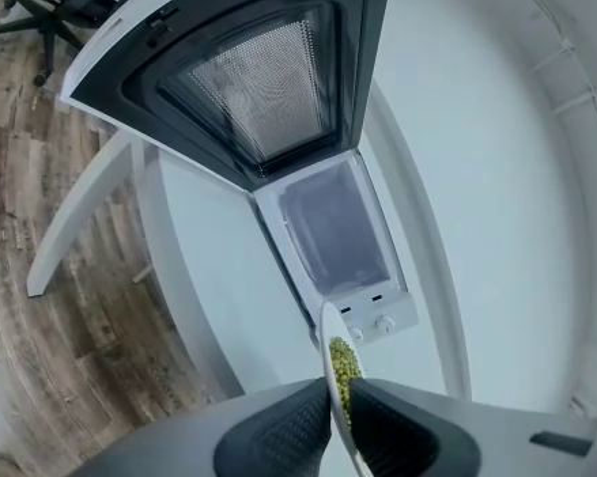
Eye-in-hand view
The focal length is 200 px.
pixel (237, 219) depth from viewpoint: 14.3 in.
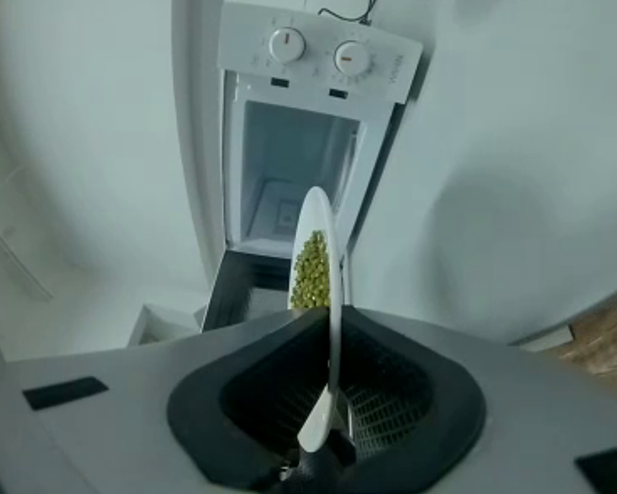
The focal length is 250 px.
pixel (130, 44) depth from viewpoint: 28.7 in.
